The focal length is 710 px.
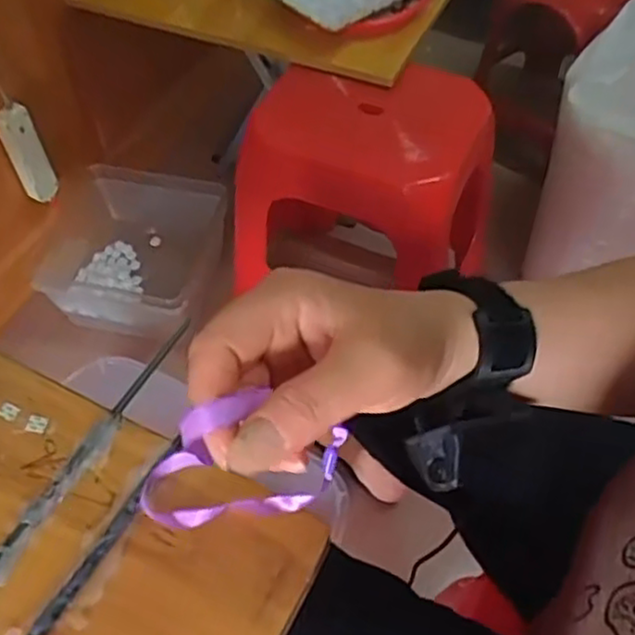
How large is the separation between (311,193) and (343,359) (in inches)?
31.40

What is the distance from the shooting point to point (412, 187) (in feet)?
3.15

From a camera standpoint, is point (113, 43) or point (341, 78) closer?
point (341, 78)

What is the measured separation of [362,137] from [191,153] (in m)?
0.69

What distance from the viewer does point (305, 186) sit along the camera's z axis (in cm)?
102.4

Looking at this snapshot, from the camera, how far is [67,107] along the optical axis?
1.44 m

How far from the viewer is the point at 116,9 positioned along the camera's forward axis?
122.2 centimetres

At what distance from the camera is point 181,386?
3.307 feet

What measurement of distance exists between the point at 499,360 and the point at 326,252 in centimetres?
121.8

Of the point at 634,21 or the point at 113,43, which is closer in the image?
the point at 634,21

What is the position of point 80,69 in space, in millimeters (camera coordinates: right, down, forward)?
(-471, -491, 1399)

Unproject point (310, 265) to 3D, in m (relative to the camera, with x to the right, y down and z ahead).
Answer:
(-0.015, -0.115, 1.550)

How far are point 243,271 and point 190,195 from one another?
33.3 cm

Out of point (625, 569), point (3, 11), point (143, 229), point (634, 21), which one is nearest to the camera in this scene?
point (625, 569)

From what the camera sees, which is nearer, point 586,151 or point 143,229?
point 586,151

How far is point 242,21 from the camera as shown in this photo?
3.893 ft

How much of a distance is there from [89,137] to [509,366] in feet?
4.49

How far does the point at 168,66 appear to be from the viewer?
1430 mm

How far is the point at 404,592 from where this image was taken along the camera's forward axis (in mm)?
589

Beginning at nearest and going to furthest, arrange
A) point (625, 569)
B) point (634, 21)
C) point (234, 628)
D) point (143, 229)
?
point (625, 569), point (234, 628), point (634, 21), point (143, 229)

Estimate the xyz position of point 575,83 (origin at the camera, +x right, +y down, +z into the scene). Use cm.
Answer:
(42.6, -38.6, 117.5)

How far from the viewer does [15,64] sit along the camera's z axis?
1.35m

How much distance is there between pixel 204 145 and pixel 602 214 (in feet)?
2.80
